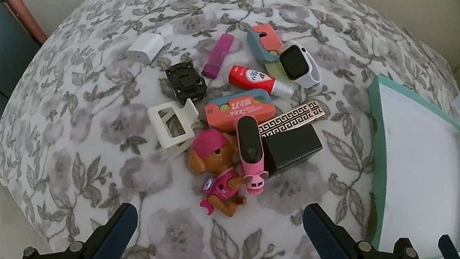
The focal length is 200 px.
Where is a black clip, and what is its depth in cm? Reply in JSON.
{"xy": [185, 83], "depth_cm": 19.8}
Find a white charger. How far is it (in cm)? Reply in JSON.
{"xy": [146, 48], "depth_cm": 23.0}
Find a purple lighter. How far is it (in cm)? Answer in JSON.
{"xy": [219, 56], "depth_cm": 23.1}
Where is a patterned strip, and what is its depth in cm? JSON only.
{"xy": [293, 119], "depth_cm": 18.7}
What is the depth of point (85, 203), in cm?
19.4
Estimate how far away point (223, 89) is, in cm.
22.3
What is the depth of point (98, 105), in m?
0.238
